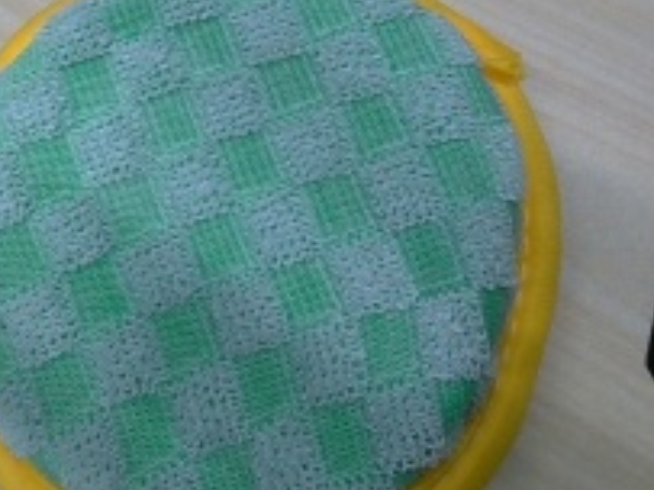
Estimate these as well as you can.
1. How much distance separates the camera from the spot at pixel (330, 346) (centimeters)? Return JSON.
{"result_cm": 11.4}
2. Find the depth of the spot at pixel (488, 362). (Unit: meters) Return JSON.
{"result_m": 0.115}
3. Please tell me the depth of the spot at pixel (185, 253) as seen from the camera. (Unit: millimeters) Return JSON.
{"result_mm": 115}
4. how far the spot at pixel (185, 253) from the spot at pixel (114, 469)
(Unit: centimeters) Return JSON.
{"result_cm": 3.6}
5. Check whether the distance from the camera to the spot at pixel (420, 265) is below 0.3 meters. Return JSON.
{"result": true}
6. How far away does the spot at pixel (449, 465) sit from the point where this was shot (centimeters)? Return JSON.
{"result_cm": 12.3}
